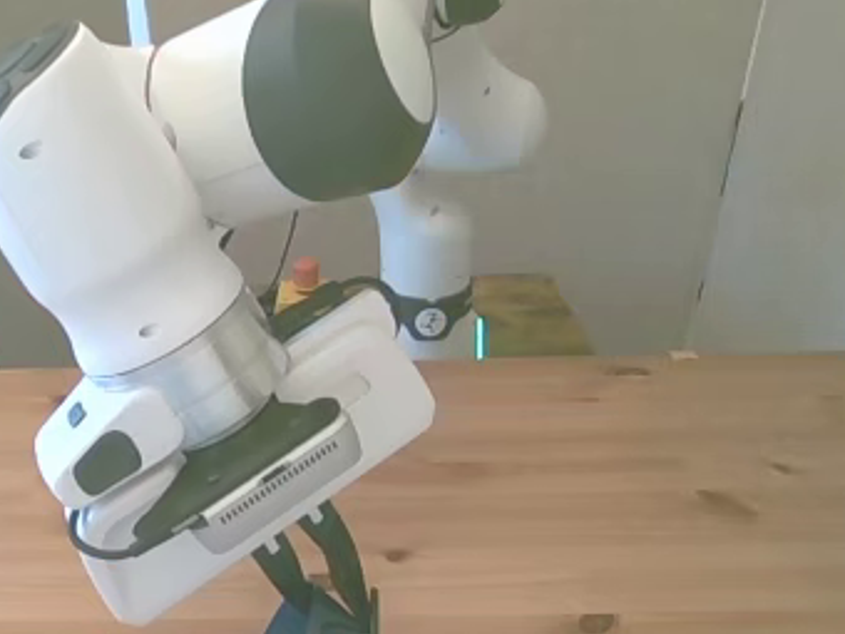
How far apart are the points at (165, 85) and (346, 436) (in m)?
0.190
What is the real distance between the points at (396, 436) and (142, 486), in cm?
13.7
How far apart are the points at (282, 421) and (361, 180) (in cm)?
12.5
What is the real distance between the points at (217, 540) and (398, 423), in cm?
11.2
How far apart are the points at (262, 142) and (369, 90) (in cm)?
5.1
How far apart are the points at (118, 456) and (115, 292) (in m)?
0.077
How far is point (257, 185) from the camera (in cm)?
44.5
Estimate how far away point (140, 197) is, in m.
0.402
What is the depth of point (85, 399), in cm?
47.2
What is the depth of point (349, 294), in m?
0.491
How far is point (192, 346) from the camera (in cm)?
42.8
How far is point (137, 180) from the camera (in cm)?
40.1
